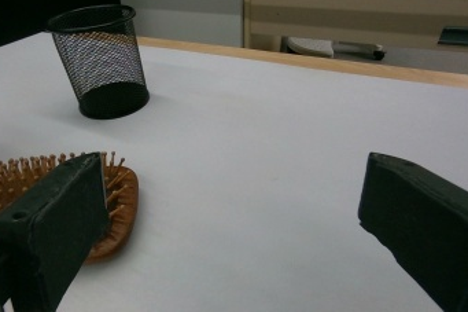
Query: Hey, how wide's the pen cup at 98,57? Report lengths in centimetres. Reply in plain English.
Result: 7.6 centimeters or so.
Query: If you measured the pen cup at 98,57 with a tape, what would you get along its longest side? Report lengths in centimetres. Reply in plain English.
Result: I'd say 12.6 centimeters.
